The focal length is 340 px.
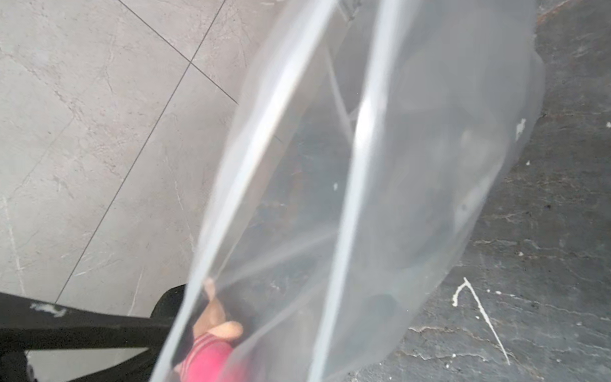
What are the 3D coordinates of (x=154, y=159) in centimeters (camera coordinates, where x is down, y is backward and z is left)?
(-4.4, -52.1, 23.6)

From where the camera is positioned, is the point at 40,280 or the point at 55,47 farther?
the point at 40,280

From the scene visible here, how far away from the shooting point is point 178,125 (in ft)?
1.745

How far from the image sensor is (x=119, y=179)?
49.7cm

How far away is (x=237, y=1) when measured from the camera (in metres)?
0.551

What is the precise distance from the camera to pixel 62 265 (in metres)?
0.473

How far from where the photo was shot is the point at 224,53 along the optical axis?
0.553 metres

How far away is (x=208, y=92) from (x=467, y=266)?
17.55 inches

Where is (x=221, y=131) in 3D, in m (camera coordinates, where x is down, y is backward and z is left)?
(-0.092, -0.575, 0.144)

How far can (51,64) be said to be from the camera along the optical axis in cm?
42.6

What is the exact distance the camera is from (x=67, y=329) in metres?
0.120

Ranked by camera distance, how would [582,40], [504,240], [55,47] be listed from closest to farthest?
1. [504,240]
2. [582,40]
3. [55,47]

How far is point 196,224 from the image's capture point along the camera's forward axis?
22.89 inches

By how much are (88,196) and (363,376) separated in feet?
1.422

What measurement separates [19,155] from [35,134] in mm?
32

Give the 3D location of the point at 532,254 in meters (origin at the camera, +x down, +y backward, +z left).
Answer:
(0.047, -0.268, -0.180)

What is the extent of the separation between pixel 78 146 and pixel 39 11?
0.501 feet

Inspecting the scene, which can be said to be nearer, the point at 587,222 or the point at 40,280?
the point at 587,222

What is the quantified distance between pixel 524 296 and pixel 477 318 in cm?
3.8

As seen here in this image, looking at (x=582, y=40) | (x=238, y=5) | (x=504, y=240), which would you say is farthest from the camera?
(x=238, y=5)

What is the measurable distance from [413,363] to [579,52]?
11.73 inches

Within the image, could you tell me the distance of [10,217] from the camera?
429mm

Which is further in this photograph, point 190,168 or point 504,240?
point 190,168
